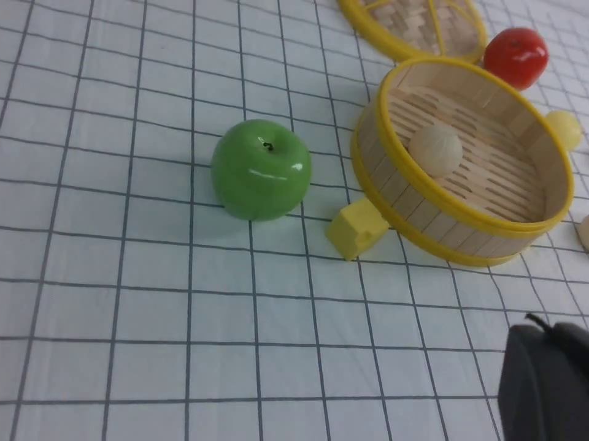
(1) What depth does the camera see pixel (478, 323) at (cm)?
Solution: Approximately 48.4cm.
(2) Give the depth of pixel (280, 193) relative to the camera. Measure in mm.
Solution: It's 422mm away.
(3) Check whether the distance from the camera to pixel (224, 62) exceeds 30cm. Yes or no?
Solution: yes
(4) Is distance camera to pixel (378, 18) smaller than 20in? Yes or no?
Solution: no
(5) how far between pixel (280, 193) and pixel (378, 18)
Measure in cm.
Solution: I'd say 38.1cm.
